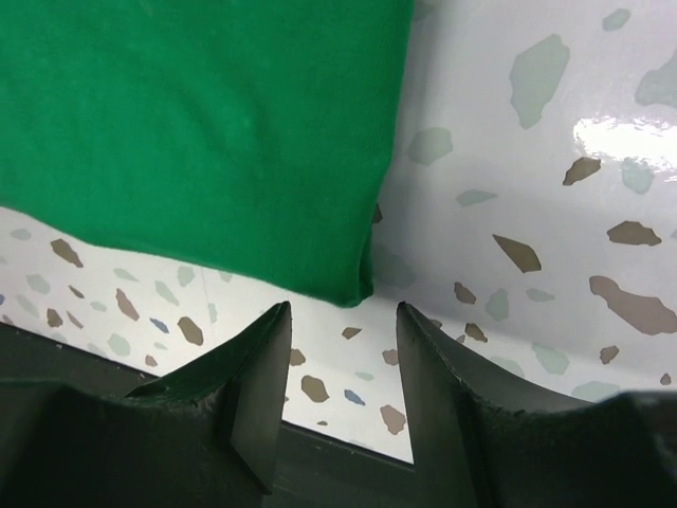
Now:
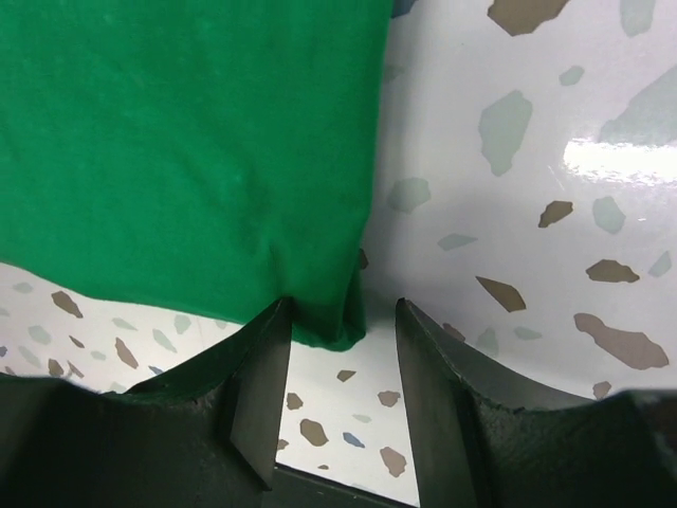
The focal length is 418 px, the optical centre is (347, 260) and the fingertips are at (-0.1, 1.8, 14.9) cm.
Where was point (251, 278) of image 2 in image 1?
[256, 232]
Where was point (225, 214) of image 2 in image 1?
[231, 160]
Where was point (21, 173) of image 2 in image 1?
[21, 109]
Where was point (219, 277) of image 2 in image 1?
[222, 229]
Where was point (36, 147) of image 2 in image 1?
[37, 81]
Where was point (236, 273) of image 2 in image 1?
[241, 225]
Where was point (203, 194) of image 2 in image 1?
[208, 137]
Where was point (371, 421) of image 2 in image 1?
[374, 379]
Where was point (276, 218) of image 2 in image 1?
[286, 168]
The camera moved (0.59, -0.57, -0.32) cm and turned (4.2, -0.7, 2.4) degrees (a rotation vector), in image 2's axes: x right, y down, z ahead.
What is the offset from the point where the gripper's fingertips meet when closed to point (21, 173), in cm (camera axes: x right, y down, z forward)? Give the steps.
In image 1: (21, 109)
Lens distortion: small
With the camera's turn undone = (21, 109) rotated by (-4.2, 0.7, -2.4) degrees = (31, 157)
Shift in y = 157 - 173 = -16 px
Pixels from centre = 157 - 260 = -103 px
Depth = (focal length * move down - pixels from centre * move ahead) / shift = (418 * (-0.57) - (-103) * (-0.32)) / (-16) = (-238.26 - 32.96) / (-16) = -271.22 / (-16) = 17.0 cm
Right of the camera ≈ -13.5 cm
Down from the camera ≈ -3.6 cm
Offset = (right, down, depth) - fingertips = (-13.5, -3.6, 17.0) - (-0.1, 1.8, 14.9) = (-13.4, -5.4, 2.1) cm
Between the fingers? no
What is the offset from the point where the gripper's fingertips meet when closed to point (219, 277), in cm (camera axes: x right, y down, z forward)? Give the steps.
In image 1: (222, 229)
Lens distortion: too large to triangulate
Estimated depth ≈ 15.5 cm
Right of the camera = (x - centre x) * depth / focal length = (219 - 347) * 15.5 / 418 = -4.7 cm
Down from the camera = (y - centre y) * depth / focal length = (277 - 260) * 15.5 / 418 = 0.6 cm
Offset = (right, down, depth) - fingertips = (-4.7, 0.6, 15.5) - (-0.1, 1.8, 14.9) = (-4.6, -1.2, 0.6) cm
Between the fingers? maybe
